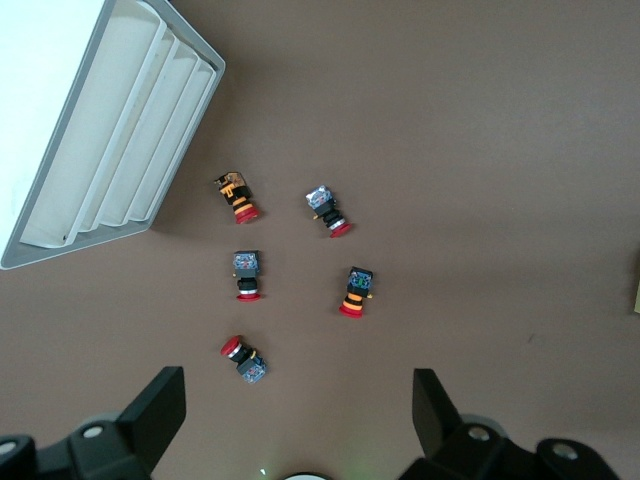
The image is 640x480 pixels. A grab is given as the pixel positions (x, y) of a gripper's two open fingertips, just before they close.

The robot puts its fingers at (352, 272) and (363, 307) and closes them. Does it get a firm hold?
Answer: No

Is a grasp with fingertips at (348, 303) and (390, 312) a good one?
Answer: No

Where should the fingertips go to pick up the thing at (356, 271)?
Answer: [[339, 285], [376, 295]]

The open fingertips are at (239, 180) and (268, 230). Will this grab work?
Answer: No

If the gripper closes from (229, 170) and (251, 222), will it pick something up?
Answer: Yes

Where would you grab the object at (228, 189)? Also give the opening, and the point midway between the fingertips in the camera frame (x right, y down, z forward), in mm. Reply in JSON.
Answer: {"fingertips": [[225, 204], [254, 187]], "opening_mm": 53, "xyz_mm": [-129, -74, 603]}

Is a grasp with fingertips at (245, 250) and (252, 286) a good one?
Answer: No

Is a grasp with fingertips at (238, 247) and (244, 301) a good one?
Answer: Yes

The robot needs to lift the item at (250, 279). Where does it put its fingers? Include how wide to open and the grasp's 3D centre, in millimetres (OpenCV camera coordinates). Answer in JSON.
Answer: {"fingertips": [[231, 274], [265, 274]], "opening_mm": 54, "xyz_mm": [-120, 49, 626]}

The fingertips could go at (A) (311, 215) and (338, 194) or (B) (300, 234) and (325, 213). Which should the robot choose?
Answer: A

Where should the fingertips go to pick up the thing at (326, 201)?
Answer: [[315, 222], [342, 202]]

